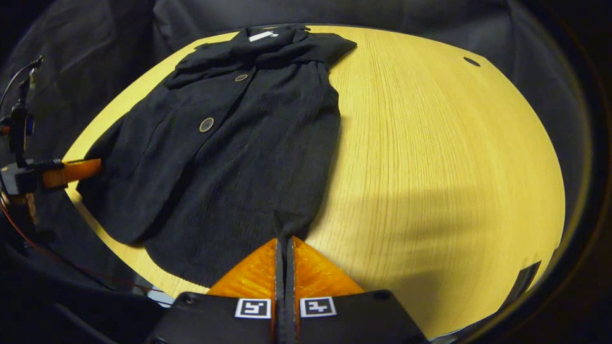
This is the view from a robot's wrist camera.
- How far would I have to move to get from the garment at (234, 148) to the point at (403, 76) in a straight line? Tell me briefly.
- Around 313 mm, point to point.
- Is the point at (354, 270) at less than 90 mm from the camera?
- No.
- Say whether the garment at (234, 148) is located less than 410 mm from the camera that shot this.
- Yes.
- How far does the point at (175, 54) lie from the point of view of this shot? Tell me briefly.
- Its depth is about 516 mm.
- Does the point at (280, 309) lie farther from the camera than the point at (403, 76)?
- No.
- The point at (274, 14) or the point at (360, 131), farther from camera? Tell me briefly.
- The point at (274, 14), by depth.
- Give me the range from the camera to the point at (124, 153). Tell me briefly.
- Maybe 202 mm.
- Can you estimate how far the point at (360, 131) is from the point at (124, 153)? Tell me briefly.
- Straight line: 307 mm.
